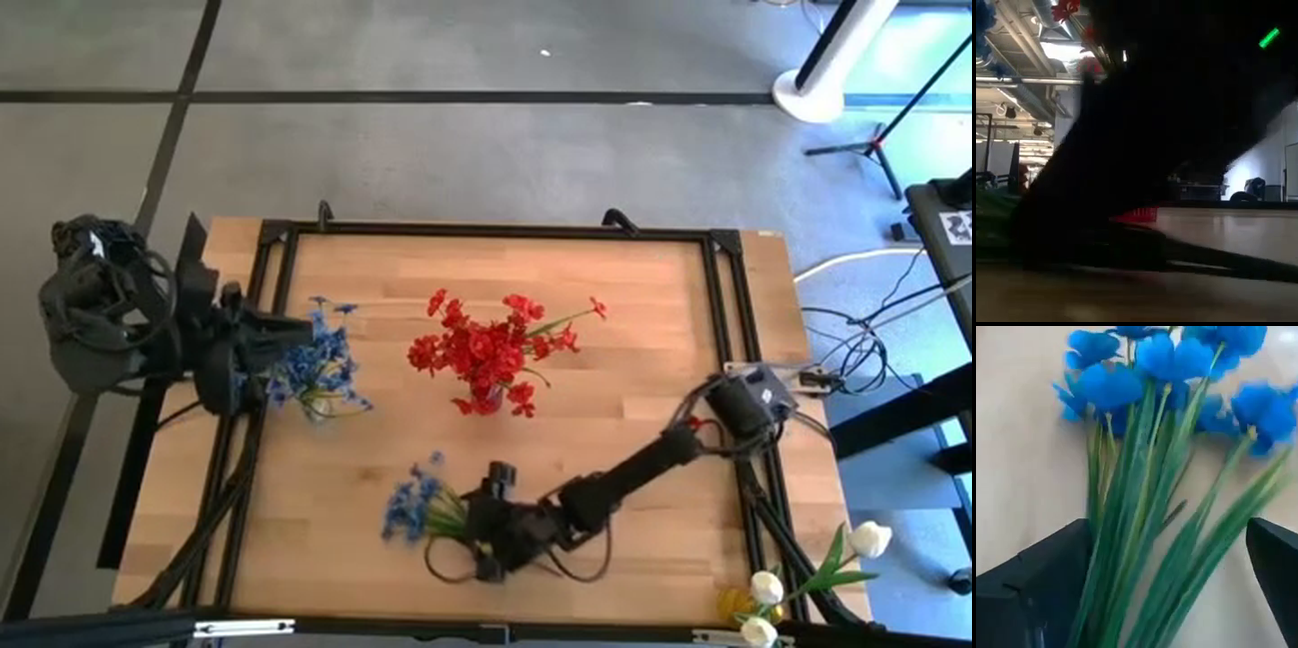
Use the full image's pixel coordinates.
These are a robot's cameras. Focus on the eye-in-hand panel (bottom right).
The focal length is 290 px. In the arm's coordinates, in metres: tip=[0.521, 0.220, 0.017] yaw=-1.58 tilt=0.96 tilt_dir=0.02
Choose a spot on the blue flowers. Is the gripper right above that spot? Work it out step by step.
Blue flowers: at (1166, 377)
Spot straight below the gripper: (1163, 550)
Offset right in the picture: about 0.003 m
Offset up in the picture: about 0.068 m
Picture right, in the arm's axes = (cos(yaw), sin(yaw)) = (cos(-1.58), sin(-1.58)) = (-0.009, -1.000)
Picture up, in the arm's axes = (-sin(yaw), cos(yaw)) = (1.000, -0.009)
Move = offset right * picture right + offset up * picture up = 0.003 * (-0.009, -1.000) + 0.068 * (1.000, -0.009) = (0.068, -0.004) m
New position = tip + move = (0.521, 0.220) + (0.068, -0.004) = (0.589, 0.216) m
Length of the move = sqrt(0.068^2 + (-0.004)^2) = 0.068 m
Lined up (within 0.02 m)? 0.068 >= 0.02, so no
